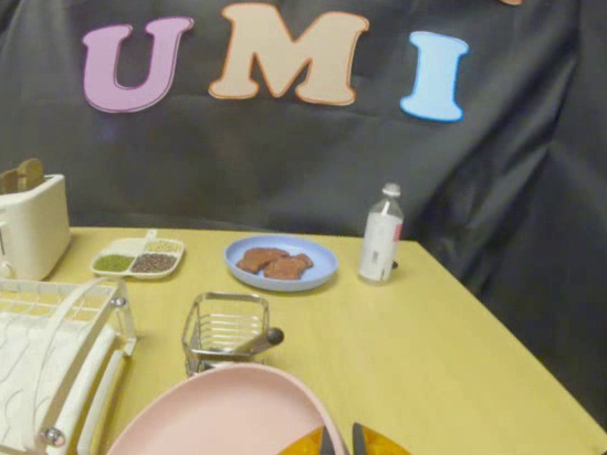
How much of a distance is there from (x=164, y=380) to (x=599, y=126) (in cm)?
114.2

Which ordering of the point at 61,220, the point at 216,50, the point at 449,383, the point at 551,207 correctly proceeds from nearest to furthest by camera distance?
the point at 449,383 → the point at 61,220 → the point at 216,50 → the point at 551,207

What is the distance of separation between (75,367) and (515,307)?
1.102 meters

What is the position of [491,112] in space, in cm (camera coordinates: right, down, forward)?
(48.0, -37.9, 83.4)

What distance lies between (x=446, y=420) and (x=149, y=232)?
702 millimetres

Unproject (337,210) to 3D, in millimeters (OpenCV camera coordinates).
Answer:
(86, -51, 925)

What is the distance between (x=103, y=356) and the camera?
34.0 centimetres

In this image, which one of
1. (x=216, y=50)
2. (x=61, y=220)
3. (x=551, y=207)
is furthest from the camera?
(x=551, y=207)

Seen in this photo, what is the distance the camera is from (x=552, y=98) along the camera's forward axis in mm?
812

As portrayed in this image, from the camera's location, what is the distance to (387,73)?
822 millimetres

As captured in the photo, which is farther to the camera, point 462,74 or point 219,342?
point 462,74

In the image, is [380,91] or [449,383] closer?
[449,383]

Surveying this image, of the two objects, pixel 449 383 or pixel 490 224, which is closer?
pixel 449 383

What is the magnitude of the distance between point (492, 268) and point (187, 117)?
0.989 meters

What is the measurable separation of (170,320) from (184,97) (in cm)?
61.3

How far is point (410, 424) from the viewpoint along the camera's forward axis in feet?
1.075

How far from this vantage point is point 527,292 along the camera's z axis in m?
0.905

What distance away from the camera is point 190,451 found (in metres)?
0.174

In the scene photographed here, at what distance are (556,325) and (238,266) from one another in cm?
84.8

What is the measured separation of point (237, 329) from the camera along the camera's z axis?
1.536ft

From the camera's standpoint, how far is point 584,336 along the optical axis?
0.685 meters

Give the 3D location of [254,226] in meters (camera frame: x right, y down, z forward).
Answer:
(-0.124, -0.004, 0.921)

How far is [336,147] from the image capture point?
2.869 feet
